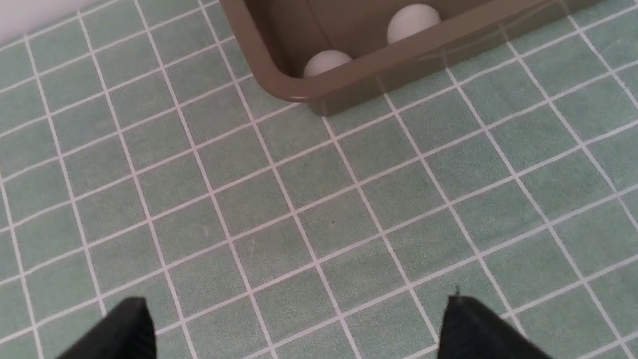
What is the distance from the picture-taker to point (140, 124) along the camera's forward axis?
48.2 cm

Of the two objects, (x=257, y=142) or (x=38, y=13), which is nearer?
(x=257, y=142)

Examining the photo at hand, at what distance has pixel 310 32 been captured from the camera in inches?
19.50

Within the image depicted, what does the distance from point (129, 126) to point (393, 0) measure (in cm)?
22.3

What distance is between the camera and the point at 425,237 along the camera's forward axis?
425 mm

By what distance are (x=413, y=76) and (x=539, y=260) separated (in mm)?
148

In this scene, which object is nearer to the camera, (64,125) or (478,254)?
(478,254)

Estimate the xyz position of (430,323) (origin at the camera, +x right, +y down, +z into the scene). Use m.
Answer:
(0.068, 0.089, 0.403)

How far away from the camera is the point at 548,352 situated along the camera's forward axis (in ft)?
1.281

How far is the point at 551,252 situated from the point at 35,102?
0.393 meters

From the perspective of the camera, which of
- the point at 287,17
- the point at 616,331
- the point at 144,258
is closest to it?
the point at 616,331

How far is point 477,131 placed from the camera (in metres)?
0.451

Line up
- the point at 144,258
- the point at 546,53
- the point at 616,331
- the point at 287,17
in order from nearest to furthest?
the point at 616,331
the point at 144,258
the point at 546,53
the point at 287,17

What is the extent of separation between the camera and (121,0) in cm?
53.2

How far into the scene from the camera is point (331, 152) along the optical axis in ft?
1.498

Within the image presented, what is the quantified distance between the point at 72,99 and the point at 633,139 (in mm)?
404

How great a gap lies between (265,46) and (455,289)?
19.1 centimetres

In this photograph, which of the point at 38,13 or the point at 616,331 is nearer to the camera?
the point at 616,331

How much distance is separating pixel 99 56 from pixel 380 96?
0.228 metres

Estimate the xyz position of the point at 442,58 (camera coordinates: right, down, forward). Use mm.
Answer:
(83, -82, 445)

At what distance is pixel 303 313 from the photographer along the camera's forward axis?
413 millimetres

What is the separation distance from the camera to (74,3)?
0.528m

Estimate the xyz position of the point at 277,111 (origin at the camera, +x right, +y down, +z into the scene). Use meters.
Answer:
(-0.030, -0.050, 0.474)
